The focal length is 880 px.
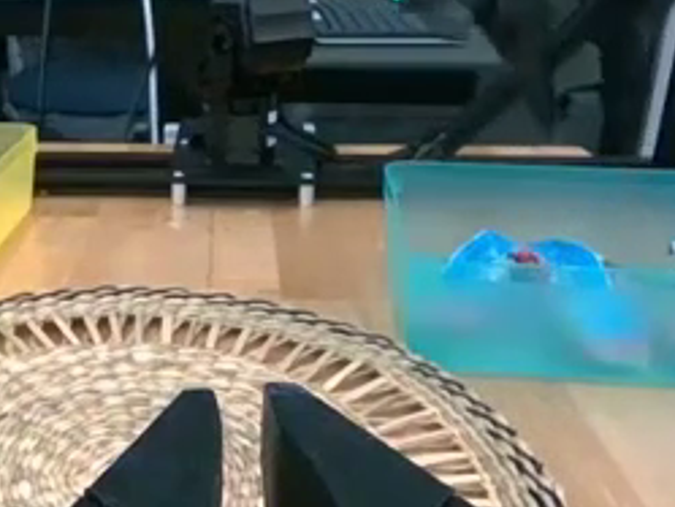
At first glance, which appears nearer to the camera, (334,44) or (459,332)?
(459,332)

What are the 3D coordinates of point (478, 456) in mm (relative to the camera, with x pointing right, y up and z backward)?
(60, -92, -413)

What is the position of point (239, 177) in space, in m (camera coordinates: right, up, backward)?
(-0.086, 0.065, -0.755)

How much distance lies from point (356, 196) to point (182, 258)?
0.212 m

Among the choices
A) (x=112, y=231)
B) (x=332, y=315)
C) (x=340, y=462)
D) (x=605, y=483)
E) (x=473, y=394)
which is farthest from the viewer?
(x=112, y=231)

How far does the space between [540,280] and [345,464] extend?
39.3 centimetres

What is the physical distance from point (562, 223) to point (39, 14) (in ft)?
2.202

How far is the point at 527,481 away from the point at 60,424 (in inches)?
8.37

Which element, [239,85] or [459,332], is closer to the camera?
[459,332]

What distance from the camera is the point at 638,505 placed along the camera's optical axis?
15.95 inches

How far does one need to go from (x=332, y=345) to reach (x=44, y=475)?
18.3cm

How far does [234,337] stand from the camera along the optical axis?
0.504 meters

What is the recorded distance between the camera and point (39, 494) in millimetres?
352

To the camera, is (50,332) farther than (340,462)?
Yes

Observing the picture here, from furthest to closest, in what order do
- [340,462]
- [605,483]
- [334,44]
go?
[334,44]
[605,483]
[340,462]

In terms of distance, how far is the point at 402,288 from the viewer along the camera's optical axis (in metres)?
0.477

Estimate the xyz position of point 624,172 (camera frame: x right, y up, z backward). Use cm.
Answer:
(18.7, 5.4, -64.1)

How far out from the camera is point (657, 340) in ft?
1.587

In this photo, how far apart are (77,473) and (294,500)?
0.310 meters

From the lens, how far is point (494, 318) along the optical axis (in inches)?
18.63

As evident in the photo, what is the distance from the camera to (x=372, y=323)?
553 millimetres

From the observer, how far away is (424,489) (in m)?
0.078

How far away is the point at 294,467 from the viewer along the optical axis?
87 mm
